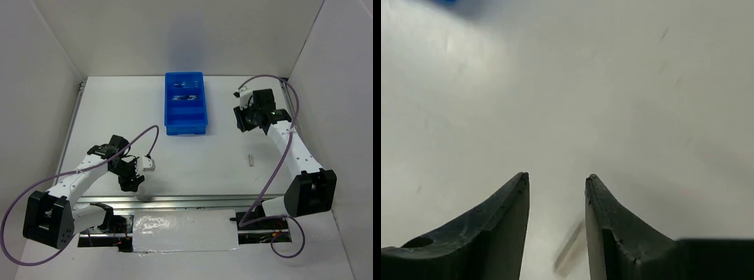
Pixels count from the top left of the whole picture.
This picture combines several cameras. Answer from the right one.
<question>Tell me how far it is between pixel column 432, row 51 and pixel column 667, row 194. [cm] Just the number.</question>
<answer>25.3</answer>
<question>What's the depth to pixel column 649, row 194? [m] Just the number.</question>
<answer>0.328</answer>
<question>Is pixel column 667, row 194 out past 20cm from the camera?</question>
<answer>yes</answer>
